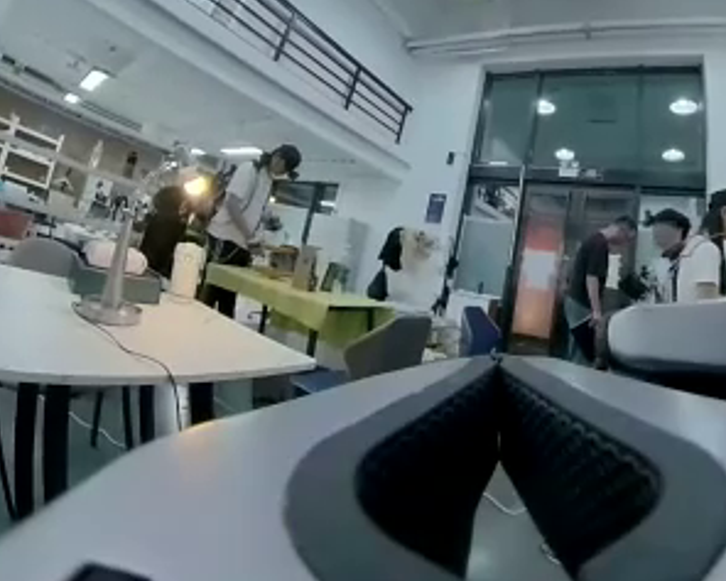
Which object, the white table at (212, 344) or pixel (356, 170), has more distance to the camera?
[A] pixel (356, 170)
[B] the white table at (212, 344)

A

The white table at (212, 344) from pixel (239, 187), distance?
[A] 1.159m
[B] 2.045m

B

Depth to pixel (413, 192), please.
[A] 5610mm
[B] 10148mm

A

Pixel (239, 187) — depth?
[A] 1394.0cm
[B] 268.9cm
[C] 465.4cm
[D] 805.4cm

B

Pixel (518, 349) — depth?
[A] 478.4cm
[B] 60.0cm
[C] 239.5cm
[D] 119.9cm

A

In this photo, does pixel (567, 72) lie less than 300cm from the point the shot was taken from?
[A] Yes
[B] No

B

